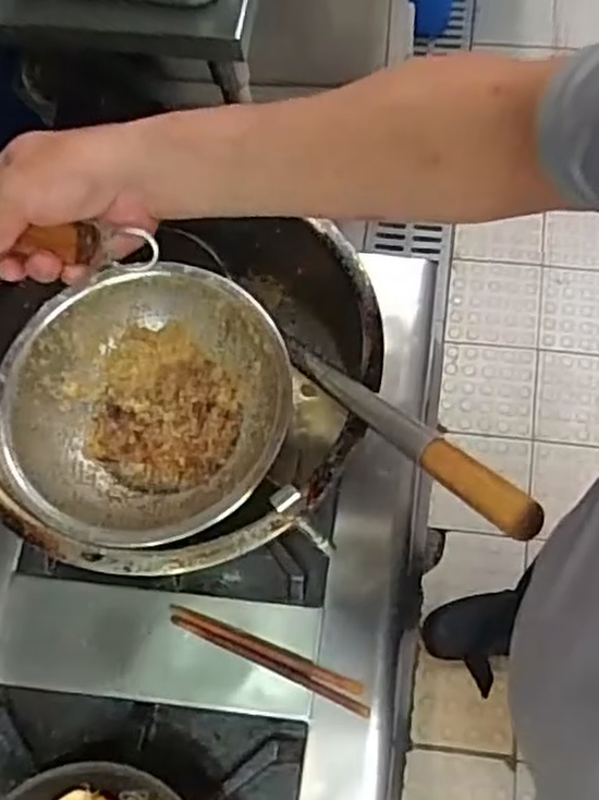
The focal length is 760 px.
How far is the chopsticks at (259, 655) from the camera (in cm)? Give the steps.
Endpoints: (170, 605), (367, 703)
True size ≈ 20.8 cm
Size in pixels = √((367 − 170)² + (703 − 605)²) = 220 px
Distance from the camera = focal length × true size / size in pixels = 760 × 20.8 / 220 = 71.9 cm
